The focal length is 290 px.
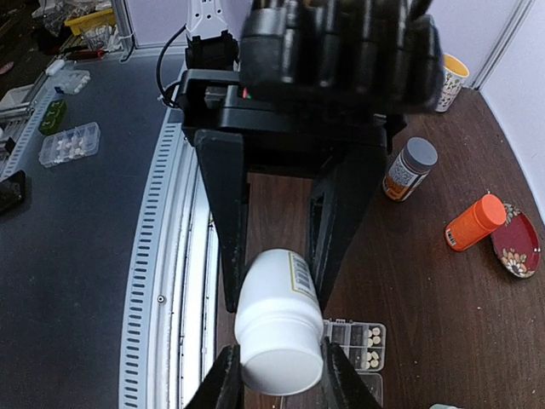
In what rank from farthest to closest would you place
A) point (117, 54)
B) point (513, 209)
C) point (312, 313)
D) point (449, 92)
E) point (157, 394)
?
point (117, 54) → point (449, 92) → point (513, 209) → point (157, 394) → point (312, 313)

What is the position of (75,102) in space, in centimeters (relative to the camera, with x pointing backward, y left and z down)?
(-51.6, 45.5, -22.5)

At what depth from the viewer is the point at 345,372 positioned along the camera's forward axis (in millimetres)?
71

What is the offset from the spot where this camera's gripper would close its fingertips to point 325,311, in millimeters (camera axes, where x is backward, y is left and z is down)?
(-272, -64, 91)

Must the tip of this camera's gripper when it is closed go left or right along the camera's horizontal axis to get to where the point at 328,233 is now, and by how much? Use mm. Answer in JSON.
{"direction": "right", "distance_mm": 19}

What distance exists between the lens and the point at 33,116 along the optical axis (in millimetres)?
493

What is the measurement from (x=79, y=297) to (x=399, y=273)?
1.554 feet

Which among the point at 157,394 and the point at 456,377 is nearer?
the point at 157,394

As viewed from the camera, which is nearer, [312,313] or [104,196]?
[312,313]

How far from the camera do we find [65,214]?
392 millimetres

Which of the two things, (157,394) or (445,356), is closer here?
(157,394)

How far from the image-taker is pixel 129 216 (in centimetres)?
40.3

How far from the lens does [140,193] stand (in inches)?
16.68

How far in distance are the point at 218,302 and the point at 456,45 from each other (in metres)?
0.855

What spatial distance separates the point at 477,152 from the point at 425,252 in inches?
12.70

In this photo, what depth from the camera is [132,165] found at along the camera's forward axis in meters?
0.447

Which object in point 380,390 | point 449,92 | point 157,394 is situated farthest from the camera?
point 449,92

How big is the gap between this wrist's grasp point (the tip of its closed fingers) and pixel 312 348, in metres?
0.019

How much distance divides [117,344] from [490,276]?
1.972 feet

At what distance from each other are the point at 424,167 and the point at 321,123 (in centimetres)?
32.3

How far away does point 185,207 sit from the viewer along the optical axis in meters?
0.420

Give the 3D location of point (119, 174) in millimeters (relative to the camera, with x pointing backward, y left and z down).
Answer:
(-437, 265, -47)

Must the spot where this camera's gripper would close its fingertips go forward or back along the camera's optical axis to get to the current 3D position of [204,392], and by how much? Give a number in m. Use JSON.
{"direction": "back", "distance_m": 0.029}

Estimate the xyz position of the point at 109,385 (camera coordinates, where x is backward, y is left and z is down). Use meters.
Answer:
(-0.283, 0.220, 0.241)

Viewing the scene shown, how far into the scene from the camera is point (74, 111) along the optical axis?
1.652ft

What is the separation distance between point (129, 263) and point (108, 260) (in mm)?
35

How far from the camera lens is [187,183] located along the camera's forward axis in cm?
44.0
